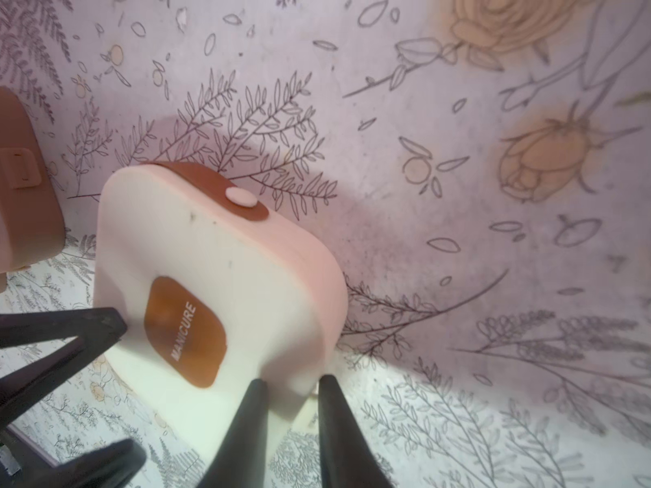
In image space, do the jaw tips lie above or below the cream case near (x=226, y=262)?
Below.
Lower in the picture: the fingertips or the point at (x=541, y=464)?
The point at (x=541, y=464).
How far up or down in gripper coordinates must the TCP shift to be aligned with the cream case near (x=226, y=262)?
0.041 m up.
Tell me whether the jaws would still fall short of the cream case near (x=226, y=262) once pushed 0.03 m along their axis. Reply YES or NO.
NO.
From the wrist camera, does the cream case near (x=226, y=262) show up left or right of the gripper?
Left.
